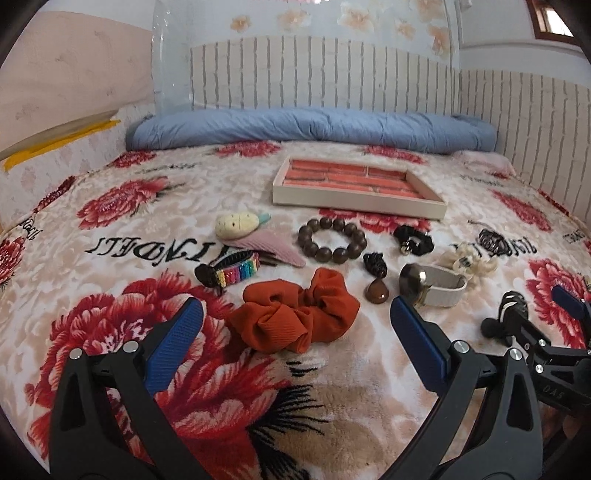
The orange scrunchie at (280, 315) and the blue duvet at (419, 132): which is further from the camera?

blue duvet

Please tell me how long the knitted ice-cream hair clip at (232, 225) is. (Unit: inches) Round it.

3

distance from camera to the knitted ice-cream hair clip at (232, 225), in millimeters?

274

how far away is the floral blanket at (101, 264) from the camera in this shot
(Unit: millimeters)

238

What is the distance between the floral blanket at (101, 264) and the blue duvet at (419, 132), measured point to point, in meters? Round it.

1.21

